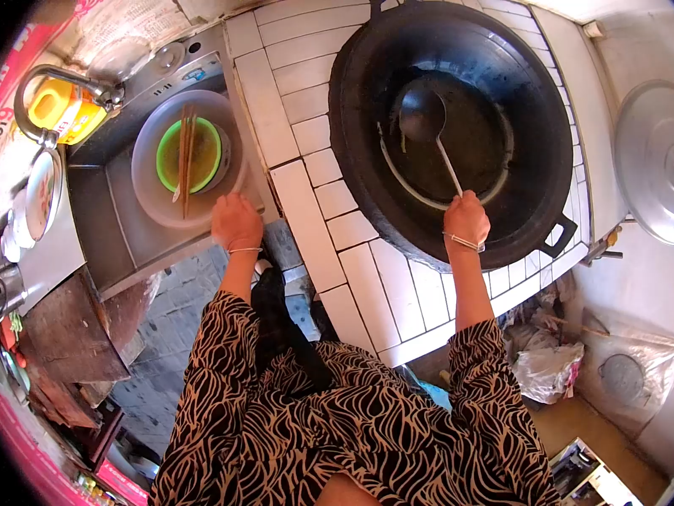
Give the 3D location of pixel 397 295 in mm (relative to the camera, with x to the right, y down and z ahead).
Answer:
(119, 83, 502)

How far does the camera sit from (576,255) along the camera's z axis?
0.551 m

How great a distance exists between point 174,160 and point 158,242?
0.273 meters

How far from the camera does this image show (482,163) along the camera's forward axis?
606mm

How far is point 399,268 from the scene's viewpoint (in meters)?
0.489

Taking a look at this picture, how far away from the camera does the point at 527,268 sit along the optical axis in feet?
1.737

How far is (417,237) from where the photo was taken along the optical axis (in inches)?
17.34

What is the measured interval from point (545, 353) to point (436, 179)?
1209 millimetres

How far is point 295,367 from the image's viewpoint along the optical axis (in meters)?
0.409

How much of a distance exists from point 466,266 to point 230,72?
1.750 ft

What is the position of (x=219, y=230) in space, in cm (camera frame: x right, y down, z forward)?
(-20.6, -3.9, 42.2)

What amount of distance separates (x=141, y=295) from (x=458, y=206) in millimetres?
975

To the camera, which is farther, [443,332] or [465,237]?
[443,332]

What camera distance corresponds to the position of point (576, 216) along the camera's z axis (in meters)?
0.523

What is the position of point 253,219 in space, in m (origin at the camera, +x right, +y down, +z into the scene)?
(-0.140, -0.055, 0.421)

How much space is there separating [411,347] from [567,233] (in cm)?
46.9

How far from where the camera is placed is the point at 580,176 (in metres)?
0.496

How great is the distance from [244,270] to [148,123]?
1.436ft

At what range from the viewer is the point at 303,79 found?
383 mm
